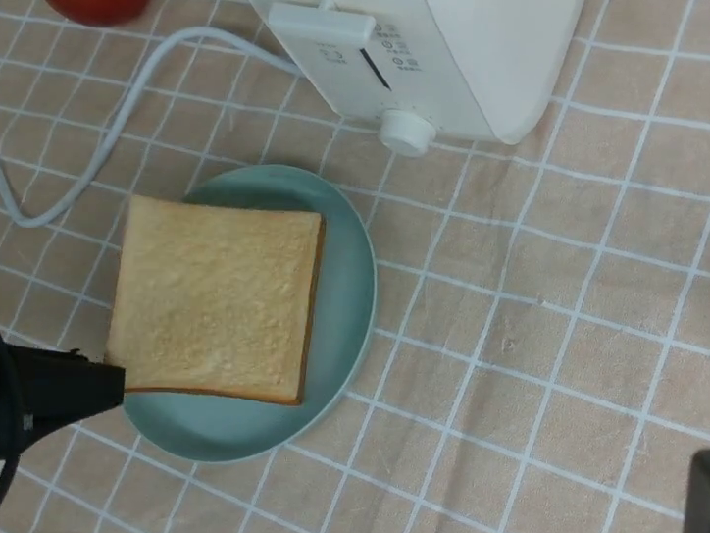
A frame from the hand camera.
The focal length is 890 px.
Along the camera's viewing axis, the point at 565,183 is 49.3 cm out.
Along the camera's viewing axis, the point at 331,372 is 50.9 cm out.
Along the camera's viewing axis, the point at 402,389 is 49.1 cm out.
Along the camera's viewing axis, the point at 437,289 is 50.4 cm out.
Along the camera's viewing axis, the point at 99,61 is 71.7 cm out.
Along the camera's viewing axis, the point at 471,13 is 40.2 cm out.
